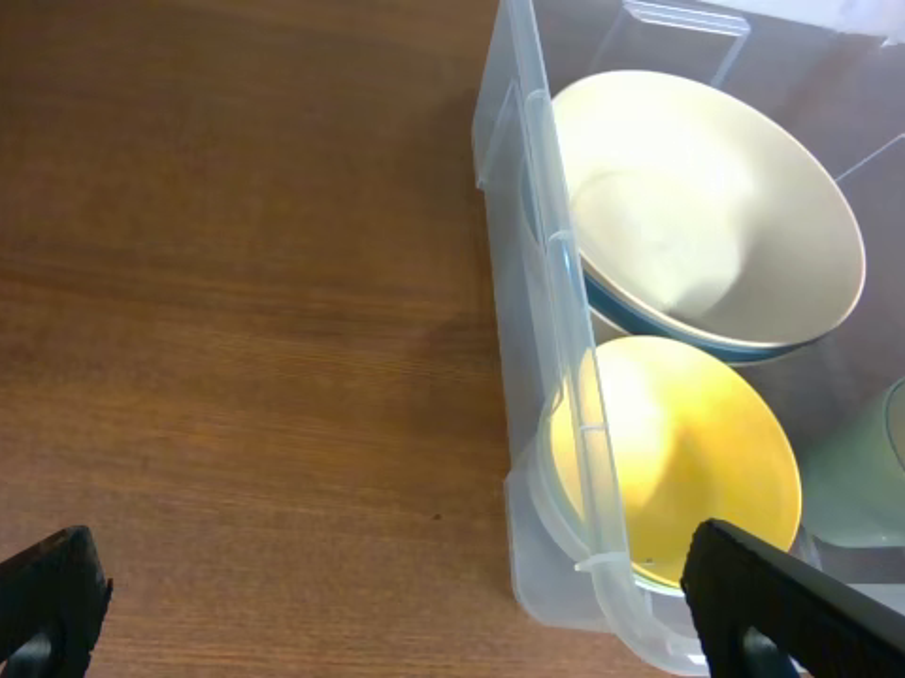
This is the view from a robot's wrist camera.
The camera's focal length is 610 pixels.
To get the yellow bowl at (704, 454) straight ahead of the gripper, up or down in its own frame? down
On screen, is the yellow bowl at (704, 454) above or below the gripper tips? above
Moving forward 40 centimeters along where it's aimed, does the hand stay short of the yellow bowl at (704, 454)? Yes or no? no
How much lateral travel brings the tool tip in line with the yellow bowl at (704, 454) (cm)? right 16.6 centimeters
